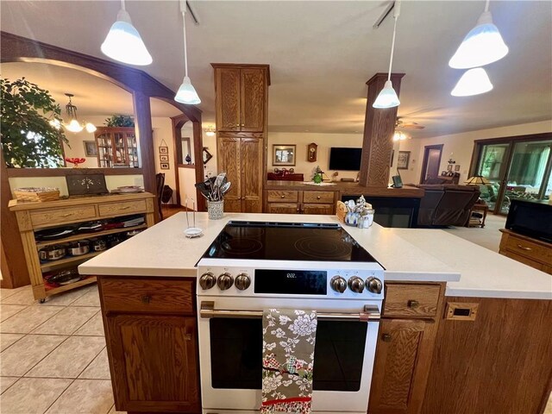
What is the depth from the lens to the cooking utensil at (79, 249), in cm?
221.9
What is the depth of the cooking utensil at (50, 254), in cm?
209.3
